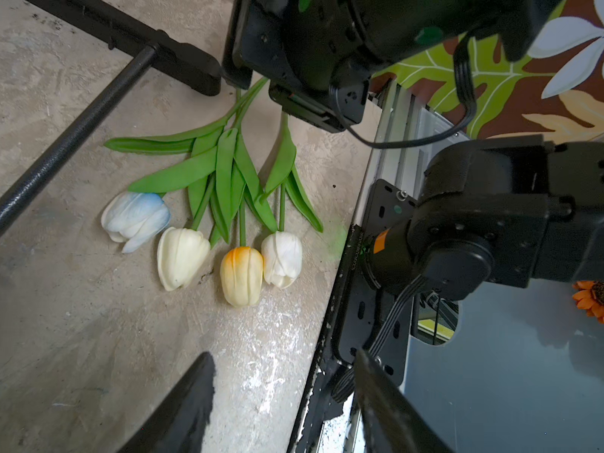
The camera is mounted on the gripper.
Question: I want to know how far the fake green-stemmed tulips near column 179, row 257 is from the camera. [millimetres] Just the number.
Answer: 179

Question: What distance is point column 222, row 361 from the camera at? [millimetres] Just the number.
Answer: 192

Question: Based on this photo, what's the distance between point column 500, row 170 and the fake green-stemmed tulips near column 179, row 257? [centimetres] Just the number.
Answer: 22

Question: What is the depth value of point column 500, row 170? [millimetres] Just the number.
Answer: 163

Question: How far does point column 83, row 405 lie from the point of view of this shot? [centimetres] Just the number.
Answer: 15

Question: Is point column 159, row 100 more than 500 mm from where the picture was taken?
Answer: no

